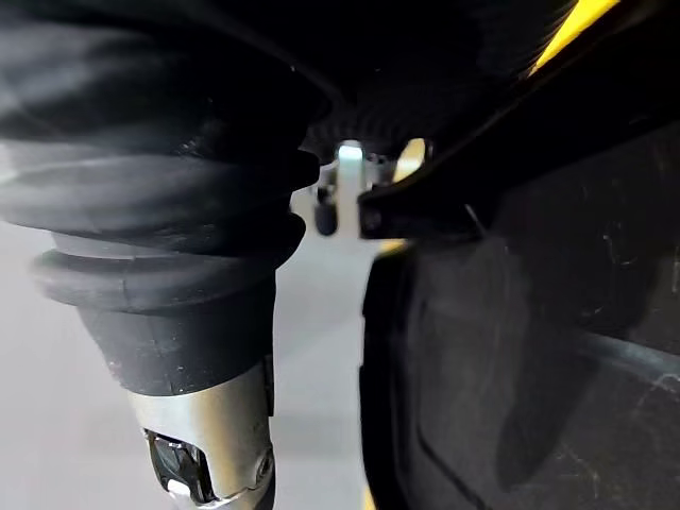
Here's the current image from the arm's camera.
**Question:** Distance of the spot at pixel column 213, row 388 relative to the spot at pixel column 242, row 464, in centimeters? Say it as you would aloud.
**Answer:** three centimetres

**Question:** At what distance from the camera does the spot at pixel column 242, row 464 appear, in centimeters? Say it as you would aloud.
**Answer:** eight centimetres

**Question:** Give the depth of the spot at pixel column 639, row 258 relative to the camera. I need it in centimeters. Say it as you would aloud.
**Answer:** ten centimetres

**Question:** Depth of the spot at pixel column 330, row 126 from the viewer, in centimeters? Say it as you would aloud.
**Answer:** seven centimetres

**Question:** How far from the camera would you say the spot at pixel column 181, row 389 is, in centimeters? Say it as you would aloud.
**Answer:** six centimetres

**Question:** Depth estimate for the spot at pixel column 73, row 215, please. I need it in centimeters. Say it as you would aloud.
**Answer:** four centimetres

**Question:** distance from camera to the spot at pixel column 213, row 388, in centimeters? Say it as you would aloud.
**Answer:** seven centimetres

**Question:** Tell me the distance from the viewpoint to the spot at pixel column 217, row 396. I need it in centimeters. Say it as you would aloud.
**Answer:** seven centimetres

